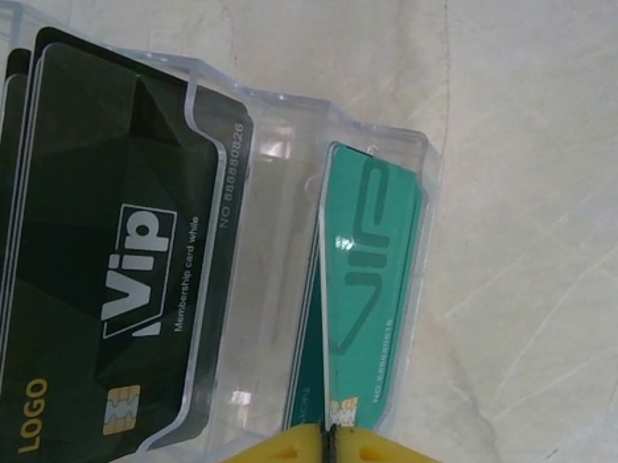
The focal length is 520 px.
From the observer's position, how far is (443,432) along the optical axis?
17.1cm

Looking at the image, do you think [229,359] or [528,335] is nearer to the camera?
[528,335]

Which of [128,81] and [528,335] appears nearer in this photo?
[128,81]

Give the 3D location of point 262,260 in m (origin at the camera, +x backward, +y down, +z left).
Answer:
(-0.187, 0.011, 0.017)

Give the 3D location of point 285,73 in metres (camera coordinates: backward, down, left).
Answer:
(-0.187, -0.056, 0.008)

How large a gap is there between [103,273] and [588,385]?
149 mm

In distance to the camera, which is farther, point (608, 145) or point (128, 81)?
point (608, 145)

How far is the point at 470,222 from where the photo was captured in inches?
6.74

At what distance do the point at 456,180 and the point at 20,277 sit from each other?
13.0 centimetres

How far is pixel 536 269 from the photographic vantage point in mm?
166

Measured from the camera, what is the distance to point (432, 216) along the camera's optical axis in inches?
6.85

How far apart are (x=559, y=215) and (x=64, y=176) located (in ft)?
0.47

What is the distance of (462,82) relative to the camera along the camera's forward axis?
173mm

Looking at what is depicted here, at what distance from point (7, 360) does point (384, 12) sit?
0.15m

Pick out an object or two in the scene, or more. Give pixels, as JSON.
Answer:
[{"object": "clear box", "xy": [231, 87]}]

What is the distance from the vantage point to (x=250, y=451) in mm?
77

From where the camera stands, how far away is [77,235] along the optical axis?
0.347ft

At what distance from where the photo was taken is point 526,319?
0.547ft
